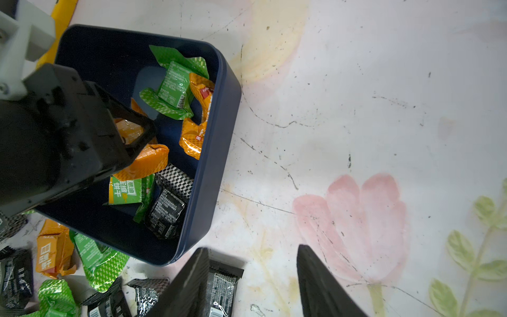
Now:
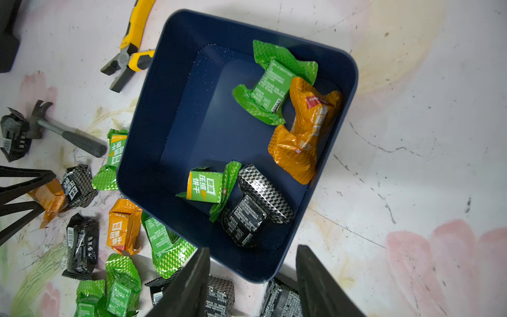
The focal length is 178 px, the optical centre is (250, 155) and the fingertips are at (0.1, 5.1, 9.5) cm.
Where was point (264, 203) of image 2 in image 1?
[181, 194]
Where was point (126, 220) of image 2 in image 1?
[55, 241]
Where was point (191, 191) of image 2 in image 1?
[113, 196]
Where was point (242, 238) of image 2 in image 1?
[164, 231]
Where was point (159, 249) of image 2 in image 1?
[90, 262]
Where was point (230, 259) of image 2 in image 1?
[153, 255]
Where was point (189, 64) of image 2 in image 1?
[107, 77]
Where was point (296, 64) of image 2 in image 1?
[189, 62]
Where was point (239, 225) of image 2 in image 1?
[160, 219]
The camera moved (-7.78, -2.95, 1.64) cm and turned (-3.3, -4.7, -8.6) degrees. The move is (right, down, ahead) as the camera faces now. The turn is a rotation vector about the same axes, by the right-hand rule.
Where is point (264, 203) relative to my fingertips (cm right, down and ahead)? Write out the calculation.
Same point in image 1: (181, 194)
Lens distortion: small
With the camera's turn undone = (181, 194) rotated by (3.3, 4.7, 8.6) degrees = (194, 173)
Parallax in x = 194 - 264 = -70 px
Pixels from centre = 194 - 250 = -56 px
Depth = (focal length × move right - pixels from centre × move ahead) / parallax = (178 × (-7.78) - (-56) × 1.64) / (-70) = (-1384.84 - (-91.84)) / (-70) = -1293 / (-70) = 18.5 cm
Right of the camera ≈ 1.5 cm
Down from the camera ≈ 4.6 cm
From the fingertips = (right, down, depth) - fingertips = (1.5, 4.6, 18.5) - (0.1, 5.1, 9.5) = (1.4, -0.5, 9.0) cm
Between the fingers? no
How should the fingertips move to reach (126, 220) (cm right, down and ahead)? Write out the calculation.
Same point in image 1: (55, 241)
Lens distortion: small
With the camera's turn undone = (55, 241) rotated by (3.3, 4.7, 8.6) degrees = (79, 197)
Parallax in x = 79 - 126 = -47 px
Pixels from centre = 79 - 250 = -171 px
Depth = (focal length × move right - pixels from centre × move ahead) / parallax = (178 × (-7.78) - (-171) × 1.64) / (-47) = (-1384.84 - (-280.44)) / (-47) = -1104.4 / (-47) = 23.5 cm
Right of the camera ≈ -16.5 cm
Down from the camera ≈ 8.0 cm
From the fingertips = (right, down, depth) - fingertips = (-16.5, 8.0, 23.5) - (0.1, 5.1, 9.5) = (-16.6, 2.9, 14.0) cm
Between the fingers? no
